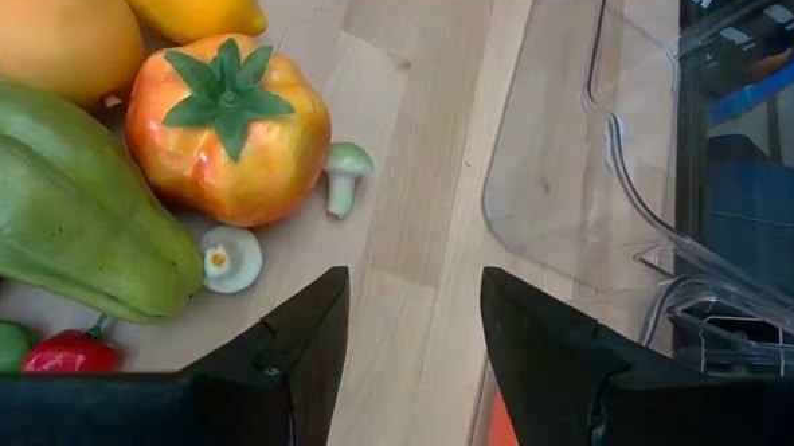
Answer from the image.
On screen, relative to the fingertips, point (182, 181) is higher.
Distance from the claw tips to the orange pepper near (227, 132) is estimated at 95 mm.
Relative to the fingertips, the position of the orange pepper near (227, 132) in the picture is higher.
